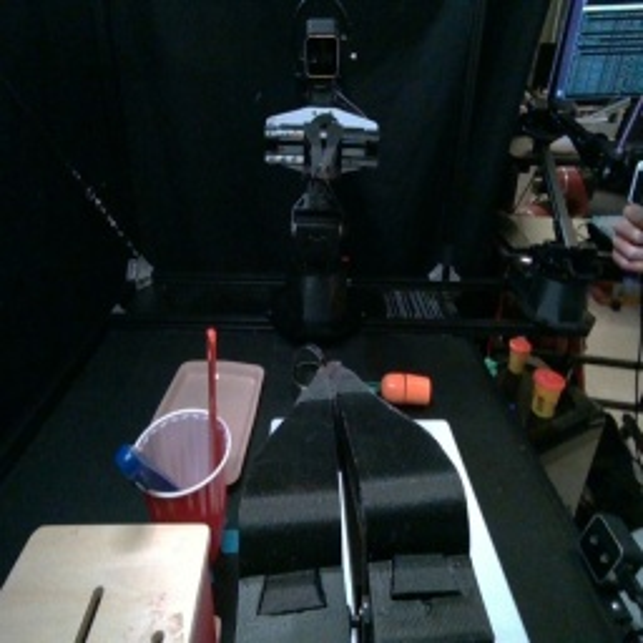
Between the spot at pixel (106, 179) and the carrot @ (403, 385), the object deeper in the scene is the spot at pixel (106, 179).
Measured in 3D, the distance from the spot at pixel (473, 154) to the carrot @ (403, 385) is four hundred sixty-one millimetres.
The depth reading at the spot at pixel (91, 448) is five hundred thirty-five millimetres.
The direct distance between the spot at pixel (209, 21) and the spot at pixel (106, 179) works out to three hundred eighteen millimetres.
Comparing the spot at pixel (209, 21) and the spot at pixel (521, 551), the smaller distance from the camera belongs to the spot at pixel (521, 551).
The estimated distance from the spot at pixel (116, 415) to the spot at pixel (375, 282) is five hundred fifty-eight millimetres.
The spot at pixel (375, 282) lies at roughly eight hundred ninety-eight millimetres from the camera.
